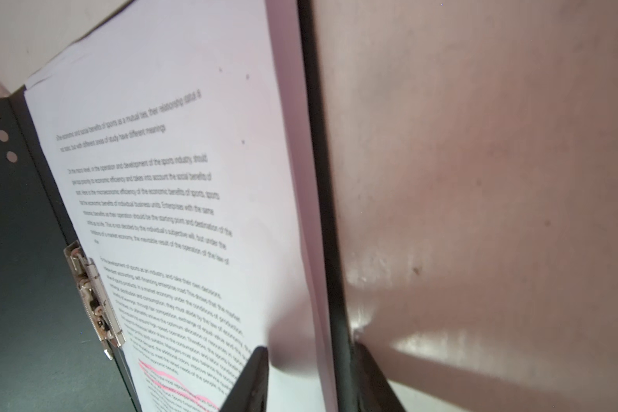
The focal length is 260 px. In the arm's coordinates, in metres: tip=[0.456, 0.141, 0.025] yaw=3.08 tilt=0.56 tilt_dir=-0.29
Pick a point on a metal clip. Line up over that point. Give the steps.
Metal clip: pixel (92, 293)
Spot straight below the gripper: (310, 351)
Gap right in the image ≈ -0.204 m
Gap up in the image ≈ -0.052 m (measured parallel to the ground, though from here the point appears above the landing spot)
Image right, in the arm's axes = (cos(yaw), sin(yaw)) = (cos(3.08), sin(3.08)) = (-0.998, 0.062)
Image up, in the arm's axes = (-sin(yaw), cos(yaw)) = (-0.062, -0.998)
Move = gap right * image right + gap up * image up = -0.204 * (-0.998, 0.062) + (-0.052) * (-0.062, -0.998) = (0.207, 0.039) m
New position = tip + move = (0.456, 0.141) + (0.207, 0.039) = (0.663, 0.180) m
Distance to move = sqrt(0.207^2 + 0.039^2) = 0.211 m
Lined up to begin with (within 0.02 m)? 0.211 >= 0.02, so no
